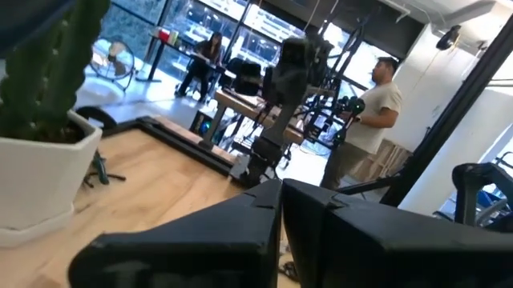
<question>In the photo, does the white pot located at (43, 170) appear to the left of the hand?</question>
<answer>yes</answer>
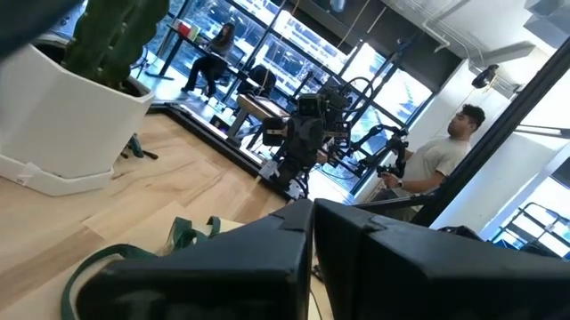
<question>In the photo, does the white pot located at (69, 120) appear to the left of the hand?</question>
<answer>yes</answer>
